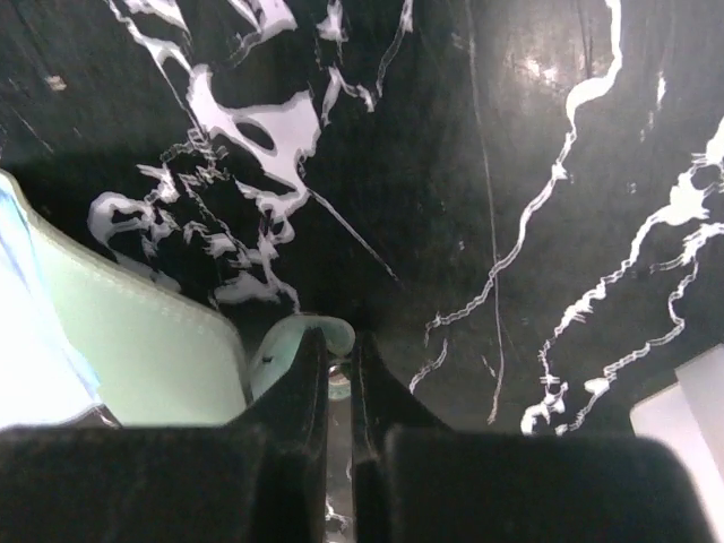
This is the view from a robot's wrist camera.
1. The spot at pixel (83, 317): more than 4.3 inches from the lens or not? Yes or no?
Yes
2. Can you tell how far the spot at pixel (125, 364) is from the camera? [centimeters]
Roughly 14.8 centimeters
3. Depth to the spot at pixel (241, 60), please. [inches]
Roughly 3.7 inches
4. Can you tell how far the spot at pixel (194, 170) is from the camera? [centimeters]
Roughly 11.3 centimeters
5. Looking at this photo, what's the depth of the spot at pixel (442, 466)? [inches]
Roughly 1.3 inches
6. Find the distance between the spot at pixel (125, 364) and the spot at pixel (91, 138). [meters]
Roughly 0.072 meters
